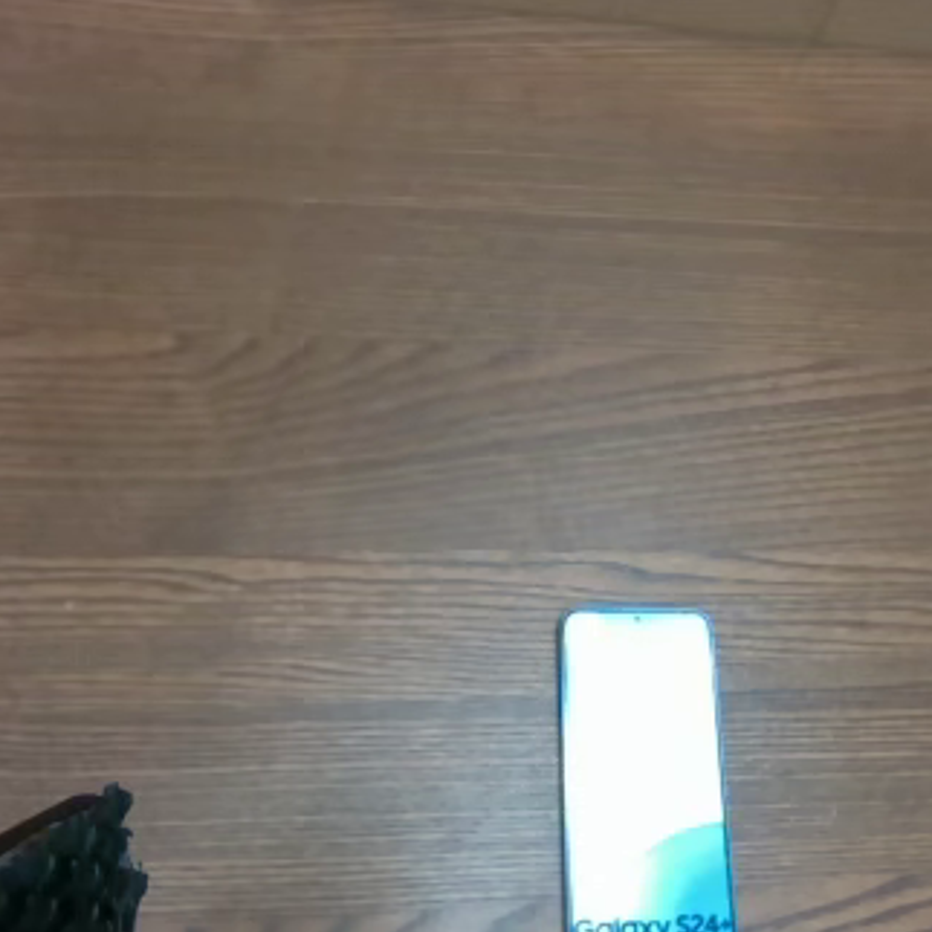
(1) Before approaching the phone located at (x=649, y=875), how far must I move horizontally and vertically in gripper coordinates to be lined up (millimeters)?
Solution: Right by 29 millimeters; down by 256 millimeters.
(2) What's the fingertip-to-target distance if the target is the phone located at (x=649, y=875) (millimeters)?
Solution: Approx. 348 millimeters.
